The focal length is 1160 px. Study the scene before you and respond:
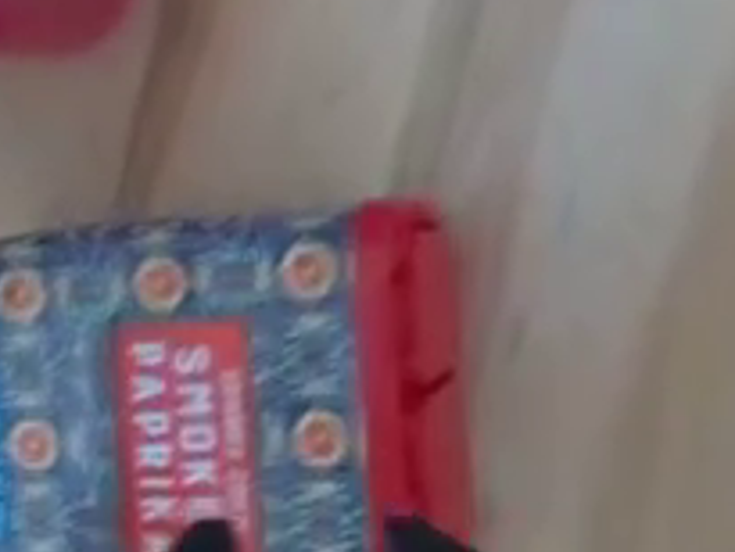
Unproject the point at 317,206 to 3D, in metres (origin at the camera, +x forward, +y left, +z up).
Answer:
(0.203, 0.009, 0.012)

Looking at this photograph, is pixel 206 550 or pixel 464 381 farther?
pixel 464 381

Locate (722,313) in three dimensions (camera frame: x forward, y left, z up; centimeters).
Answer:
(19.0, -5.4, -0.6)

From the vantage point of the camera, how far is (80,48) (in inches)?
8.25

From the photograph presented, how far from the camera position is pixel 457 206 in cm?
19.8

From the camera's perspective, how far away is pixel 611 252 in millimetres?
193

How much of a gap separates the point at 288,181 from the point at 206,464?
0.059m

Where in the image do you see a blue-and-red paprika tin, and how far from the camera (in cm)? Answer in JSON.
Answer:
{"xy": [155, 431], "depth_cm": 16.7}

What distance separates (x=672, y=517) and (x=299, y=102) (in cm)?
9.2

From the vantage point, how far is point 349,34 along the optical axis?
199 millimetres

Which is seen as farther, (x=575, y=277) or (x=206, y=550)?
(x=575, y=277)

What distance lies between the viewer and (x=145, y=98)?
20.8 cm

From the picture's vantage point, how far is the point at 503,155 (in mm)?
195

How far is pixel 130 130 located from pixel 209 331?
6.0 centimetres

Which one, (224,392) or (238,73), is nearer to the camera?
(224,392)

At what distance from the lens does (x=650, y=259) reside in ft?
0.629

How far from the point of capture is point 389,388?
161 mm

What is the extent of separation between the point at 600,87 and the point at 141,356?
0.274 feet
